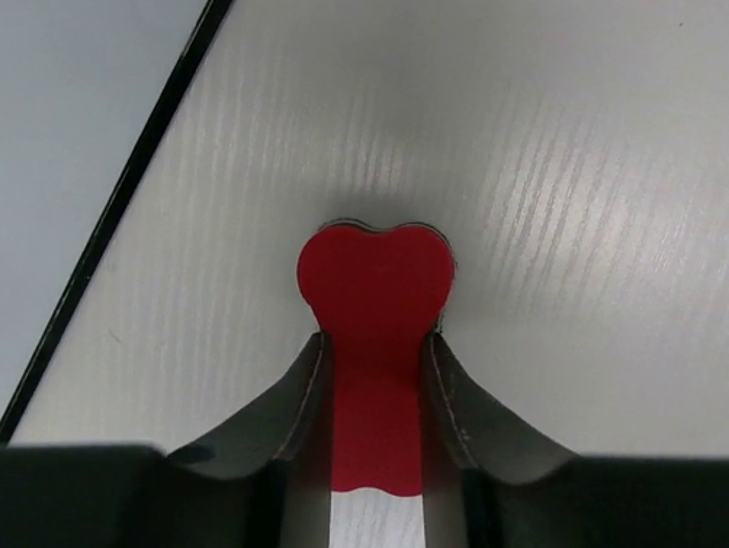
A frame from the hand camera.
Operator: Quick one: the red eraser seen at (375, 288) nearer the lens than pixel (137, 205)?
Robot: Yep.
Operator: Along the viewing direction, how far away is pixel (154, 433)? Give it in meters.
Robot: 0.179 m.
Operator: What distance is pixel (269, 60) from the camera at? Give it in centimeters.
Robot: 15.2 cm.
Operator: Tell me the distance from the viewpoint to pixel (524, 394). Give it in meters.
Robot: 0.161 m.
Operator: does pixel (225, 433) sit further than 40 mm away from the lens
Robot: Yep.
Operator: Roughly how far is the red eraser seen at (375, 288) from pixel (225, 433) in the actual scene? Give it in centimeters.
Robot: 6.5 cm.
